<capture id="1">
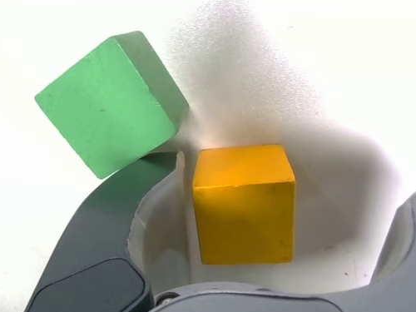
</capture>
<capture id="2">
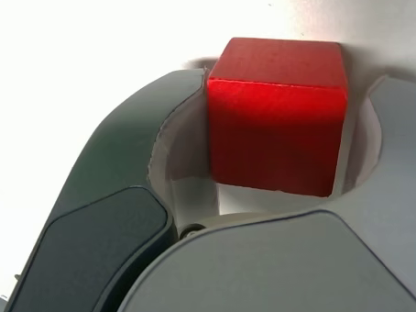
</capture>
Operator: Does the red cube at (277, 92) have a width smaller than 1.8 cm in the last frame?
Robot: no
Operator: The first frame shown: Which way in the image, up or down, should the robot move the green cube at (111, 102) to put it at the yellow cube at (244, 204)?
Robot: down
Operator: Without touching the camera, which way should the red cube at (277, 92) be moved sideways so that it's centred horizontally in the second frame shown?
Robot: left
